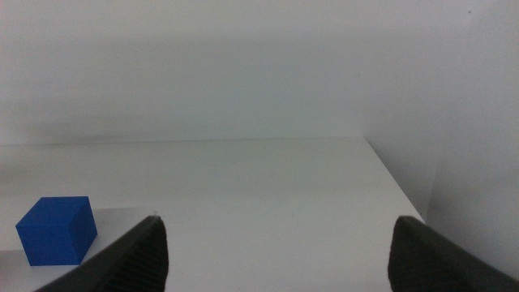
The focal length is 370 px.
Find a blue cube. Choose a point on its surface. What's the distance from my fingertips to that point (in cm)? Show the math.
Where the fingertips would meet: at (276, 246), depth: about 11.9 cm
Blue cube: at (56, 231), depth: about 35.2 cm
Forward = object depth - fingertip depth = 35.2 - 11.9 = 23.3 cm
Right of the fingertips: about -19.6 cm
Down from the fingertips: about 4.8 cm
Straight-line distance = sqrt(forward^2 + right^2 + down^2) = sqrt(23.3^2 + (-19.6)^2 + 4.8^2) = 30.8 cm
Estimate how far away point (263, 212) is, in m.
0.455
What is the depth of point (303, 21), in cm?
58.6
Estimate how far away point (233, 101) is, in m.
0.639
